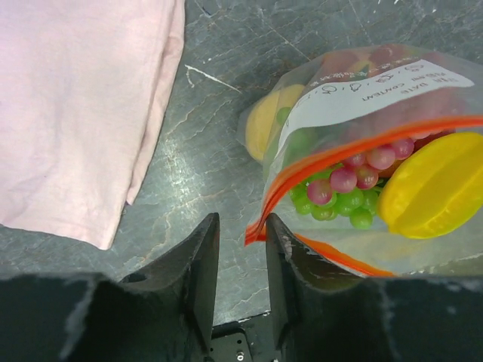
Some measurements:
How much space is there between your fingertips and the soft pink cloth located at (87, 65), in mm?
I estimate 249 mm.
